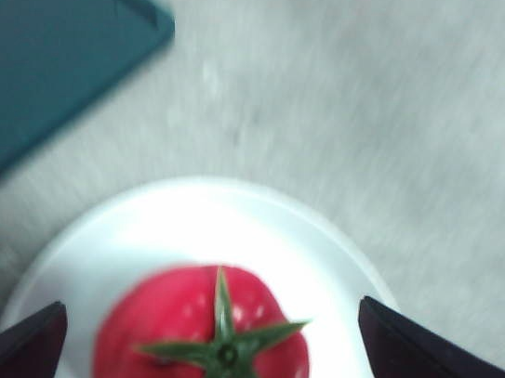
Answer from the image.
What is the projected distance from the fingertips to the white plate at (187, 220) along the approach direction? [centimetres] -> 10.5 centimetres.
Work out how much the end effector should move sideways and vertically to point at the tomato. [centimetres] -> Left by 0.7 centimetres and down by 1.9 centimetres.
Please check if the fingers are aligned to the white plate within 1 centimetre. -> No.
